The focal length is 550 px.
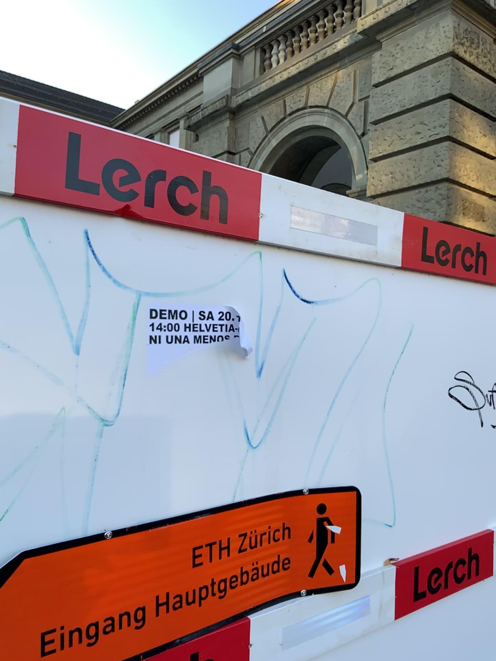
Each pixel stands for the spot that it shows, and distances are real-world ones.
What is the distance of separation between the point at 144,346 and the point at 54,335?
6.9 inches

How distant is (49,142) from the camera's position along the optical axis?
3.01 ft

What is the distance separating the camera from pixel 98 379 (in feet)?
3.27

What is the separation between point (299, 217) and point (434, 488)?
0.93m

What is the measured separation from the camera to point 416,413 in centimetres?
160

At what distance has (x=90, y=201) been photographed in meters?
0.98

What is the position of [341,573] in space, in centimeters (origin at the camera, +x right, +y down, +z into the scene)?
(23, 61, 134)

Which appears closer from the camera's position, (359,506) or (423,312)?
(359,506)

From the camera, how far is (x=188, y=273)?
1.12m

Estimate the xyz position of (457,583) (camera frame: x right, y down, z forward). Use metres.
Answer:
(0.65, 0.80, 1.70)

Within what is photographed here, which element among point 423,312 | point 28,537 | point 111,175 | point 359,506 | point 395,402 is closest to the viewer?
point 28,537

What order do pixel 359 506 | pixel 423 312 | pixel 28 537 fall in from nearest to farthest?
pixel 28 537
pixel 359 506
pixel 423 312

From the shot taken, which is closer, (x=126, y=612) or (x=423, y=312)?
(x=126, y=612)

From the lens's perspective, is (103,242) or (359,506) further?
(359,506)

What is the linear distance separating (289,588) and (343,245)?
2.70 ft

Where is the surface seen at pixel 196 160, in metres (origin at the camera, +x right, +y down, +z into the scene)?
(-0.10, -0.32, 1.09)

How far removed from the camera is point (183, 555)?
1.09 meters

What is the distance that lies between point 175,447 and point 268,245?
485 mm

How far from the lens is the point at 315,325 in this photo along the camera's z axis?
1.33 metres

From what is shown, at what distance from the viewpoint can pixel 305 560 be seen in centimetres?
129

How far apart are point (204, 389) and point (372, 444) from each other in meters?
0.57

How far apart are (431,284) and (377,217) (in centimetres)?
33

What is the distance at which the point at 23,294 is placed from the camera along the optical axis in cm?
92
